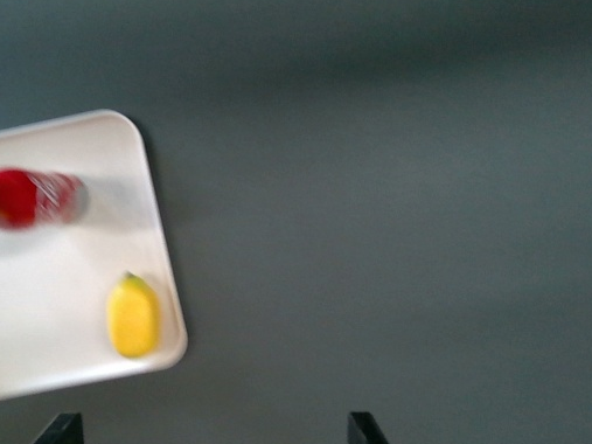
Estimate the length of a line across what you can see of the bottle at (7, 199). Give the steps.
Real span ≈ 4.5 cm
Opposite edges: (7, 168), (7, 228)
Span in the image = 228 − 168 = 60 px
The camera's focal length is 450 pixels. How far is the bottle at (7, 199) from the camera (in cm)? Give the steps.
Depth = focal length × real span ÷ span in the image = 450 × 4.5 ÷ 60 = 33.8 cm
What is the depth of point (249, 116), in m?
0.44
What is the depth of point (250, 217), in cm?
45.9
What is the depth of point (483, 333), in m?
0.48
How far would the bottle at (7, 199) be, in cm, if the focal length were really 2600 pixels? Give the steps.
Depth = focal length × real span ÷ span in the image = 2600 × 4.5 ÷ 60 = 195.0 cm
